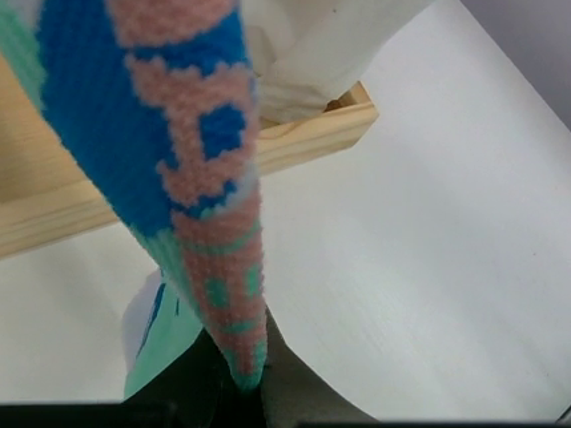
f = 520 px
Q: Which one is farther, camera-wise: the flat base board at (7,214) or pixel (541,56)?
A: pixel (541,56)
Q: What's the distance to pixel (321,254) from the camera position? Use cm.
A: roughly 44.2 cm
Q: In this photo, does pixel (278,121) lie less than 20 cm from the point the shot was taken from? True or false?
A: false
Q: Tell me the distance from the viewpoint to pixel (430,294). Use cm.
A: roughly 46.4 cm
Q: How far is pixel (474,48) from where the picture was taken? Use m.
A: roughly 0.634 m
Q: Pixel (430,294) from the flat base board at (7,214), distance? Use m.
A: roughly 0.345 m
